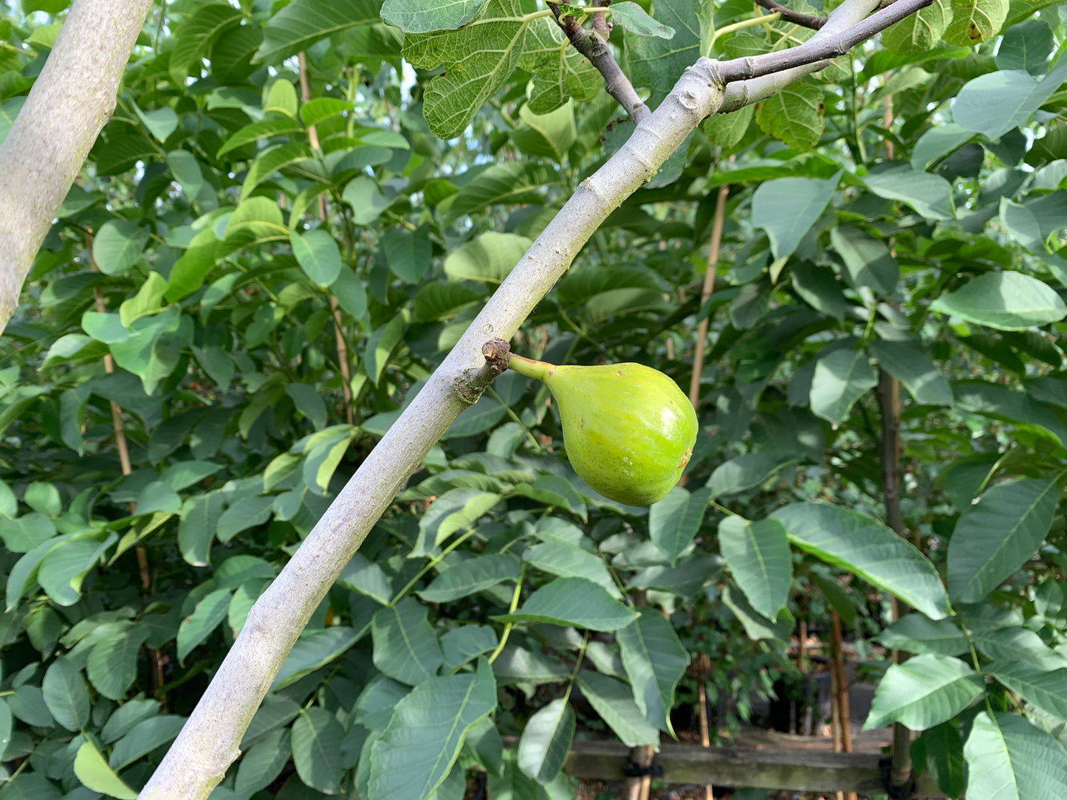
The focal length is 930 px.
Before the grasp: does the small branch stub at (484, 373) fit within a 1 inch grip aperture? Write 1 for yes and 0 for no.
1
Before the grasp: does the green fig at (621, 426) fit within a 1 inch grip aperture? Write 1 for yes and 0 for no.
0
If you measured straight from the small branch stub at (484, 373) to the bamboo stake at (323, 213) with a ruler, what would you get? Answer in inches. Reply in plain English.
The distance of the small branch stub at (484, 373) from the bamboo stake at (323, 213) is about 25.6 inches.
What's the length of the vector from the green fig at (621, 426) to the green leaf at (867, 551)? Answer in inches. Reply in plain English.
A string stretched from the green fig at (621, 426) to the green leaf at (867, 551) would measure 13.2 inches.
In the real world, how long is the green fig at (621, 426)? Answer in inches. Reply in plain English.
The estimated length of the green fig at (621, 426) is 3.3 inches.
